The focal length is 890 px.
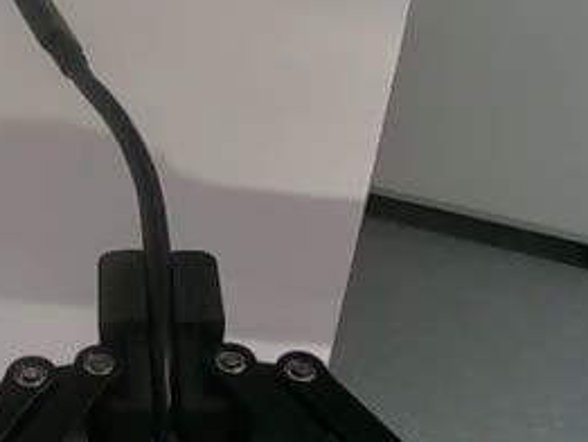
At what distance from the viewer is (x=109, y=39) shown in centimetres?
38.2

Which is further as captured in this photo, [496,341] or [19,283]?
[496,341]

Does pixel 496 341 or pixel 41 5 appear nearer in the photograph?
pixel 41 5

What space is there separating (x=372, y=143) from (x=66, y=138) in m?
0.12

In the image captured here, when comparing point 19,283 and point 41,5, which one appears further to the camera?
point 41,5

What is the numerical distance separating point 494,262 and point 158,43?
3.313ft

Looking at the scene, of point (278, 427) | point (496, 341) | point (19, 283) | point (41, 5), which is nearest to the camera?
point (278, 427)

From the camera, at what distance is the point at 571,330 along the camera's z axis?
4.227 feet

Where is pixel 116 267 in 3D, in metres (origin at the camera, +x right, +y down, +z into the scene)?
(-0.033, 0.009, 0.164)

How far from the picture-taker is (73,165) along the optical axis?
1.116 feet

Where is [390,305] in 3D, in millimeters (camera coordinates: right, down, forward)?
(126, 115, 1255)

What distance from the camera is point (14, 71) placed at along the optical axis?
0.36 m

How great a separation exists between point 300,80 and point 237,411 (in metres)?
0.26

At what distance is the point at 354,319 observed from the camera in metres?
1.23

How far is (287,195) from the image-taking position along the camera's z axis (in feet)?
1.16

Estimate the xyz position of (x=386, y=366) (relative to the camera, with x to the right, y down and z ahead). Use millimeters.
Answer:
(115, 190, 1202)

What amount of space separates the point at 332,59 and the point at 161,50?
0.247 ft

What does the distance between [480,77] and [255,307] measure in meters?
0.83

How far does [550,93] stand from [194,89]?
0.80 metres

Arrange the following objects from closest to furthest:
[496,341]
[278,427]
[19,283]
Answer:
1. [278,427]
2. [19,283]
3. [496,341]

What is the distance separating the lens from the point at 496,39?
1040 millimetres

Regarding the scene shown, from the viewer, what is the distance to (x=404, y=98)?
1.14 m

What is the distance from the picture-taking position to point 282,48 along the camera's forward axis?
0.40 metres
